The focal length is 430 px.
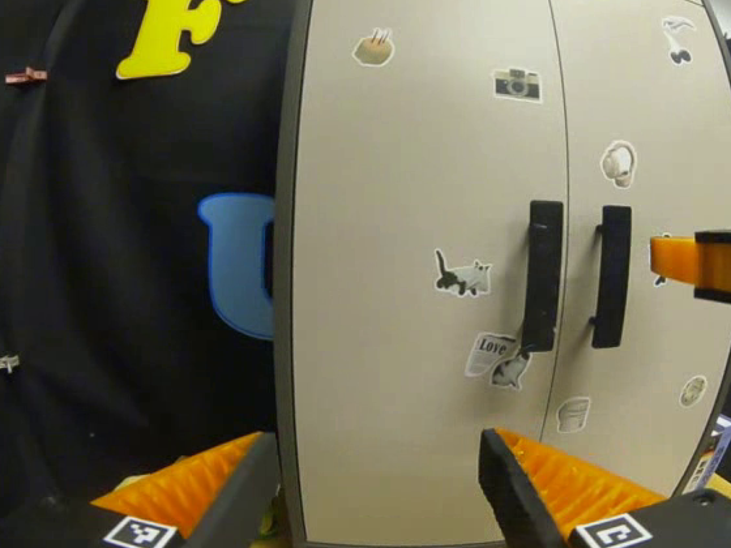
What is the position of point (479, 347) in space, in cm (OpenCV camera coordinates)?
(10.6, 8.0, 37.5)

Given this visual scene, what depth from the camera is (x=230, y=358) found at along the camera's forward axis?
2.586ft

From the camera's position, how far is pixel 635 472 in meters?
0.38

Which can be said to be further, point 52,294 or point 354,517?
point 52,294

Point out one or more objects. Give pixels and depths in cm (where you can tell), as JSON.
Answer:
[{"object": "thin box", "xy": [708, 453]}, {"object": "pale double-door shoe cabinet", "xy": [418, 159], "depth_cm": 35.5}]

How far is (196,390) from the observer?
80.1 cm

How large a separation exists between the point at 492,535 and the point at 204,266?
2.300ft

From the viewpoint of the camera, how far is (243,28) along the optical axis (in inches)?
27.28

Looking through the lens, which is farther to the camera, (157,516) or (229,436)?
(229,436)

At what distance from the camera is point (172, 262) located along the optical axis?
757 mm

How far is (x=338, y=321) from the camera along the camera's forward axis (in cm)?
37.9

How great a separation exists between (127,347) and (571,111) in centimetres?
89.8

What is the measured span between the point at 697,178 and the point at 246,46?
81.4 cm

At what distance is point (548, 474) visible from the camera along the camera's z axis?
0.359ft

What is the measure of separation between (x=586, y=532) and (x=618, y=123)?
0.41m

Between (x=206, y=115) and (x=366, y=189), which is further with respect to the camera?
(x=206, y=115)

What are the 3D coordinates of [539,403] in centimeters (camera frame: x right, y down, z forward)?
(17.4, 15.3, 37.9)

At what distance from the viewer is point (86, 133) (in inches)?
27.01
